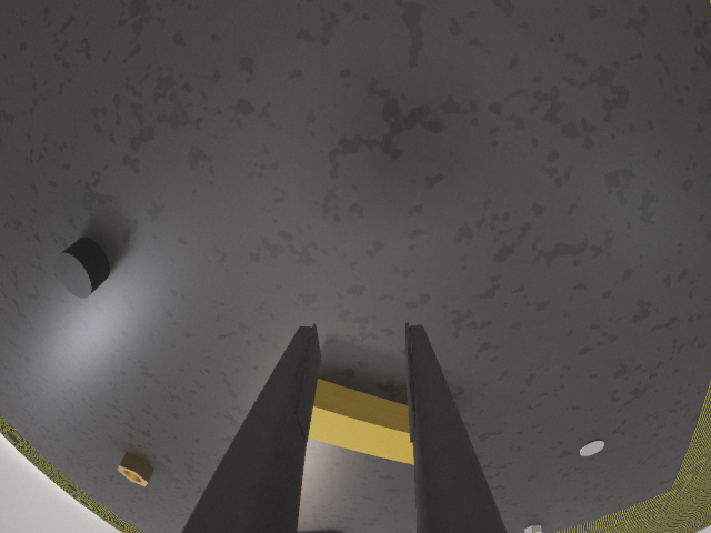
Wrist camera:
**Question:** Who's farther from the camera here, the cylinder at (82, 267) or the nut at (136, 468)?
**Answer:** The nut

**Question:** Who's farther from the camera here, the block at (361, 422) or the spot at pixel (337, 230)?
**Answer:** The block at (361, 422)

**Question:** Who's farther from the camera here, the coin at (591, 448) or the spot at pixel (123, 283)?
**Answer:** The coin at (591, 448)

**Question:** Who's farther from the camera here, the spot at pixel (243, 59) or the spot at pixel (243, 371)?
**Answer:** The spot at pixel (243, 371)

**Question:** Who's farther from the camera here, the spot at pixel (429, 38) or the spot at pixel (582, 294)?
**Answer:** The spot at pixel (582, 294)

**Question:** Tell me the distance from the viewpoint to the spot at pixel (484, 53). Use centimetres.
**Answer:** 12.8 centimetres

